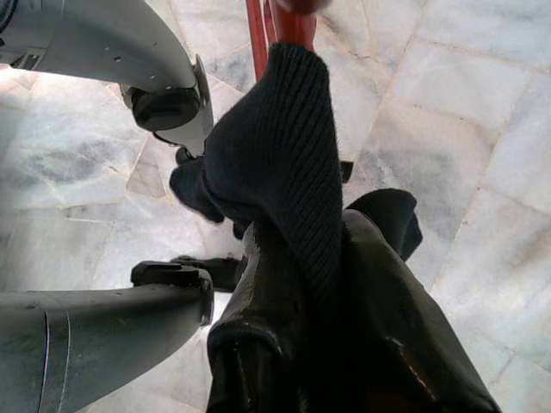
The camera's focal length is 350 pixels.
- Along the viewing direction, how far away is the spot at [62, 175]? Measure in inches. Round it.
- ~32 in
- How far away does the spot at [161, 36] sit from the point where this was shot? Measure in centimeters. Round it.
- ~31 cm
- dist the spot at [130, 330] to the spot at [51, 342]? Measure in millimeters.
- ~73 mm
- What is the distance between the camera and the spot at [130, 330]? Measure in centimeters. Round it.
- ~28 cm
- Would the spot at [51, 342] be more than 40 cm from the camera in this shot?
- no
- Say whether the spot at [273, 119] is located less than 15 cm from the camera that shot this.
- yes
